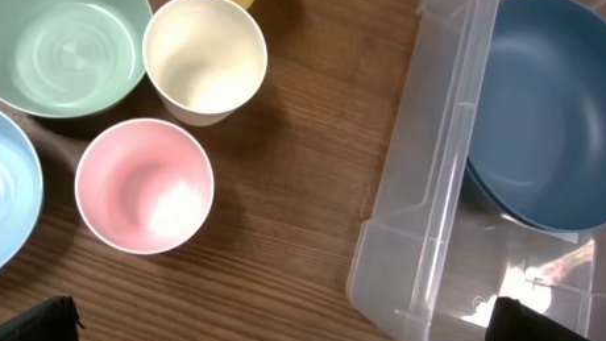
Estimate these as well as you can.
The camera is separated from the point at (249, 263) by 33.3 cm.
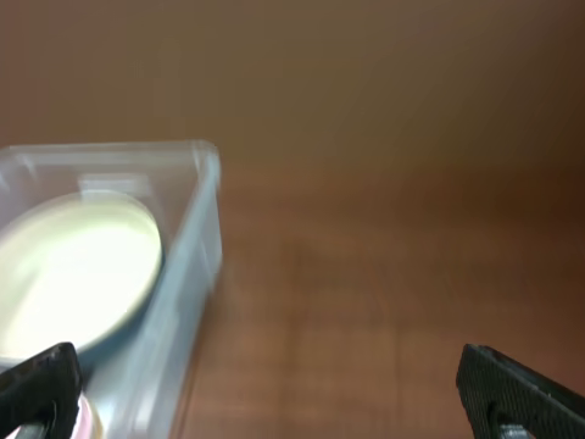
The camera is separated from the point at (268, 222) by 54.6 cm.
